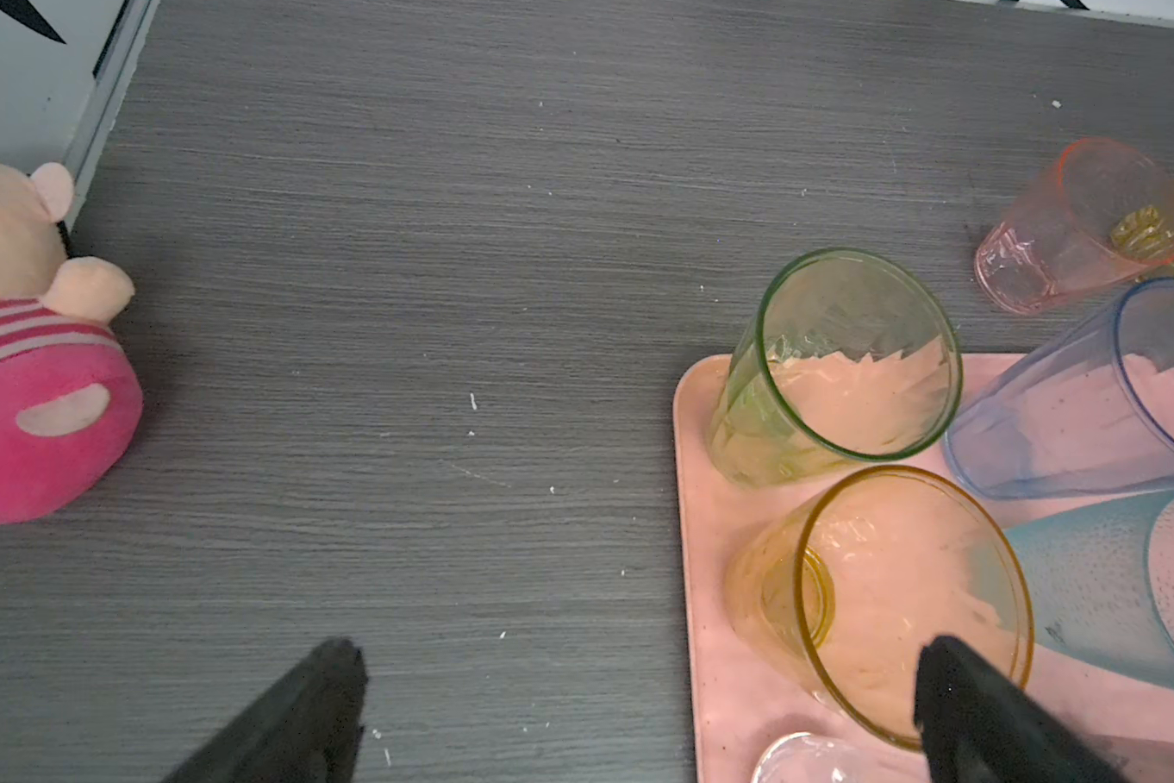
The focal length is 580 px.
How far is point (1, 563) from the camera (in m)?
0.285
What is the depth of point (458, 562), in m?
0.310
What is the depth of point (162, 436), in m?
0.315
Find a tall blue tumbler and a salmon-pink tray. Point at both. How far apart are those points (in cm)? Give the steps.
Tall blue tumbler: pixel (1054, 422), depth ~ 28.0 cm
Salmon-pink tray: pixel (749, 705), depth ~ 29.8 cm
Difference across the image ~ 20.1 cm
Depth difference = 29.8 - 28.0 = 1.8 cm
Distance = sqrt(difference across the image**2 + depth difference**2) = sqrt(20.1**2 + 1.8**2) = 20.2 cm
